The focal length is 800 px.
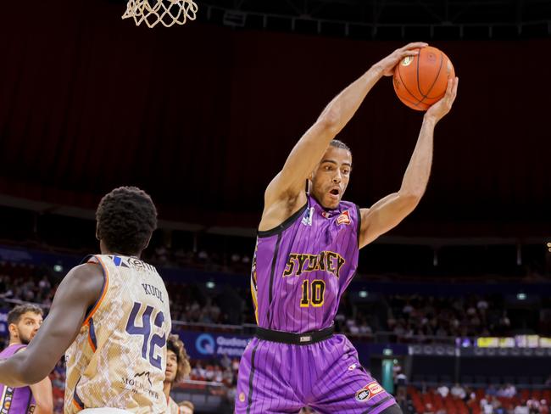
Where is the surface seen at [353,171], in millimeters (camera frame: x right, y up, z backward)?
(2789, 1252, -28547)

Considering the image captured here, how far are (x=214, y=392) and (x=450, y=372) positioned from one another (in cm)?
1001

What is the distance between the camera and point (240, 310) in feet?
93.2

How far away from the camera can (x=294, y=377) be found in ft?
14.1

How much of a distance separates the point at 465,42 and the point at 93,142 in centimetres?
1292

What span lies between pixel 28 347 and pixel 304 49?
24964 millimetres

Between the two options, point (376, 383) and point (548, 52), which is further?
point (548, 52)

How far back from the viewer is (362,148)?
28297 millimetres

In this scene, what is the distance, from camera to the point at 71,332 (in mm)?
3164

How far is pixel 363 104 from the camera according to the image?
2764 centimetres

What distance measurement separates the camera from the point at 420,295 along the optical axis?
30047mm

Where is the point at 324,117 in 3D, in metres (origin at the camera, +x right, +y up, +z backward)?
(0.26, 0.48, -4.32)

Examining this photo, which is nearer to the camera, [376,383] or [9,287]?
[376,383]

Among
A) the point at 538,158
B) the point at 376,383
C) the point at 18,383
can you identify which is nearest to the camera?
the point at 18,383

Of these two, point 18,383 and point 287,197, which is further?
point 287,197

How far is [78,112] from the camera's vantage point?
25.4 meters

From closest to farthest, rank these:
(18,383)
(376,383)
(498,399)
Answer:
(18,383), (376,383), (498,399)

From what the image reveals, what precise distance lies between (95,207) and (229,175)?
186 inches

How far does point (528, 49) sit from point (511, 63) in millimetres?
693

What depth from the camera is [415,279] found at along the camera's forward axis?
30.2 m

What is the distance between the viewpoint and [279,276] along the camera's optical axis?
4.45 metres

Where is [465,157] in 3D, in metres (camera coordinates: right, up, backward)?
(6.66, 1.74, -28.09)

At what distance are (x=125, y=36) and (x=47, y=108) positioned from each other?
3.35 metres
